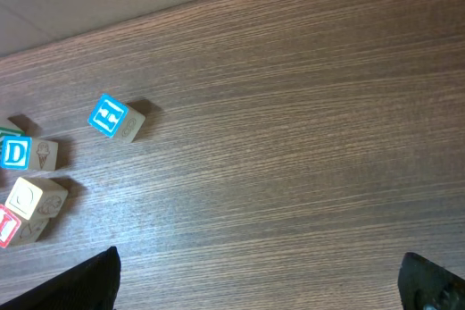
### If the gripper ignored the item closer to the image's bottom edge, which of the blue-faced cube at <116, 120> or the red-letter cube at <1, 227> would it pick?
the blue-faced cube

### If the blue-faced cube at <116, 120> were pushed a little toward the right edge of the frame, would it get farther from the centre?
no

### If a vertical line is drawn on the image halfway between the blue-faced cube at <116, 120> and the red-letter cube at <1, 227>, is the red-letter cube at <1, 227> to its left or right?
left

